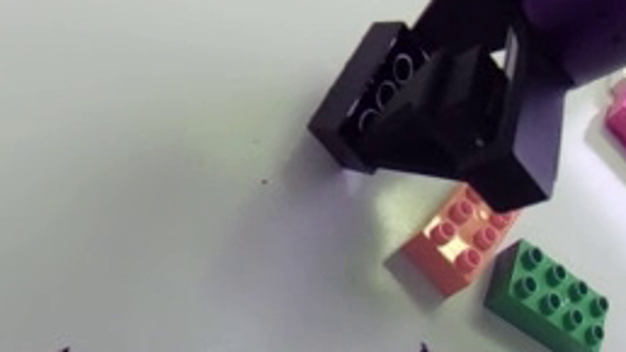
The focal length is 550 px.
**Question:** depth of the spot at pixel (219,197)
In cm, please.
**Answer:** 22.5 centimetres

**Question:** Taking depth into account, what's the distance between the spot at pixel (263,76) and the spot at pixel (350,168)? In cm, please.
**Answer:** 6.4 centimetres

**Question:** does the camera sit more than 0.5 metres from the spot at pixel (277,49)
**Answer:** no

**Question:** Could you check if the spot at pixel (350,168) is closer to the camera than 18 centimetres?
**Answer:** no

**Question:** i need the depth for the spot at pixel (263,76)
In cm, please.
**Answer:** 26.3 centimetres

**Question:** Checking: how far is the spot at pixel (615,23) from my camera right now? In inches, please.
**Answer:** 5.9 inches

